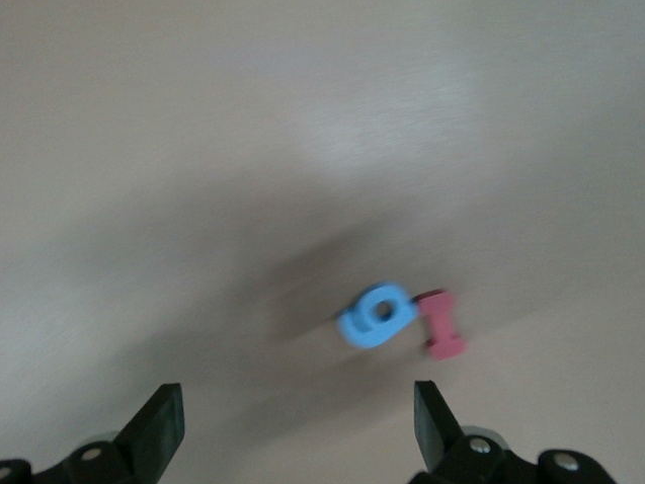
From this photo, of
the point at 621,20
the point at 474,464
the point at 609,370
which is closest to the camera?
the point at 474,464

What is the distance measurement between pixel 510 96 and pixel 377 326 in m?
0.12

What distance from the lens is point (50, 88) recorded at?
17.5 cm

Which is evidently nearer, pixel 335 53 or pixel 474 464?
pixel 474 464

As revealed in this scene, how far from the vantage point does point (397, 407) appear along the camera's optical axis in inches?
7.83

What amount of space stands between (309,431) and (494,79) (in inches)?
7.58

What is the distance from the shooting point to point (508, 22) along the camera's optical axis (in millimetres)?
172

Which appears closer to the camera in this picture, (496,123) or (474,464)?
(474,464)

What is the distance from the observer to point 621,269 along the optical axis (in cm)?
18.8

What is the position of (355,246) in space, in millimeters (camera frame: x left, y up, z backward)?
(-16, -2, -186)

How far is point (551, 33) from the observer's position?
172 millimetres

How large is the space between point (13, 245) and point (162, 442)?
0.13 meters

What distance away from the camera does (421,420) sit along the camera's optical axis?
135 millimetres

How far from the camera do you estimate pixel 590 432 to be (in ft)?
0.66

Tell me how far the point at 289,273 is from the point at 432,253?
6.9 centimetres

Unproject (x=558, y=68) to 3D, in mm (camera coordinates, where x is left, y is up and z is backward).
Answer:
(-107, 78, -175)

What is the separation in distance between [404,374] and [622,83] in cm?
16.9

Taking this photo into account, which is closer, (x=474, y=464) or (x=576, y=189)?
(x=474, y=464)

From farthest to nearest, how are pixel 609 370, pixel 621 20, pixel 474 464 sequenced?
pixel 609 370, pixel 621 20, pixel 474 464

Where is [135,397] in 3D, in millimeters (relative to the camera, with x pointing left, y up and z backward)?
(95, -79, -197)

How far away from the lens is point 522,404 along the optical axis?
0.20 m

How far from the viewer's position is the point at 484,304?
0.19 m

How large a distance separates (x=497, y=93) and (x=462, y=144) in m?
0.03
